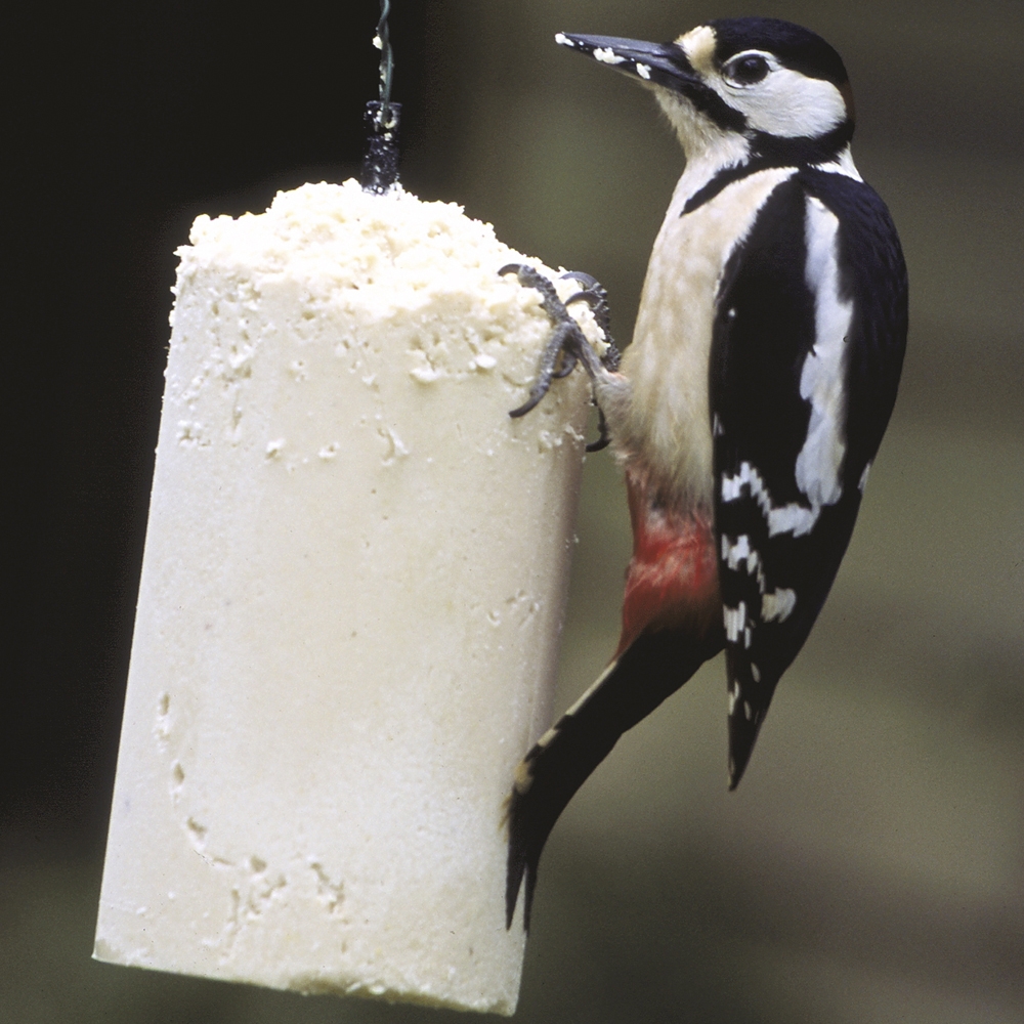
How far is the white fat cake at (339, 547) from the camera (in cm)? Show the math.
Opposite edges: (397, 186), (298, 990)
Actual size ~ 16.2 cm
Apparent size = sqrt((397 - 298)**2 + (990 - 186)**2) = 810 px
Focal length ~ 23190 px
Depth = focal length * actual size / apparent size = 23190 * 16.2 / 810 = 463.8 cm
